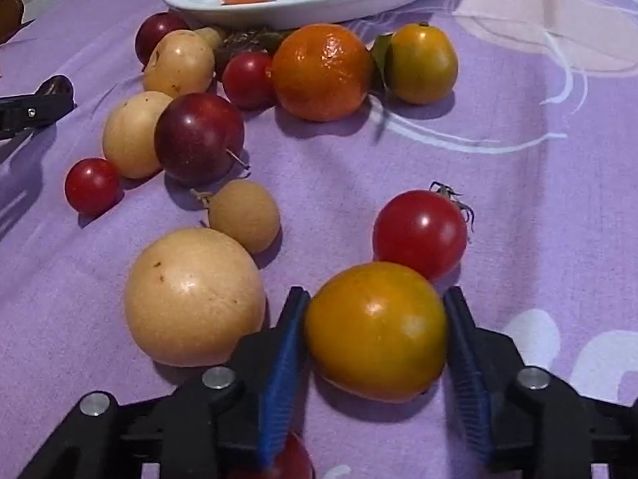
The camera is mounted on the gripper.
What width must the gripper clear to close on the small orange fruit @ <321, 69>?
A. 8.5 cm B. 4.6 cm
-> B
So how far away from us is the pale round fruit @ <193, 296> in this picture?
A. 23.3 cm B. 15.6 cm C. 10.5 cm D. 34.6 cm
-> C
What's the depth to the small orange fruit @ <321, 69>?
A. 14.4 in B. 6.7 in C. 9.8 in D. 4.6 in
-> B
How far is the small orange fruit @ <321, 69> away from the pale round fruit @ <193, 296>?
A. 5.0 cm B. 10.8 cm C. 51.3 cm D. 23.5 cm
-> B
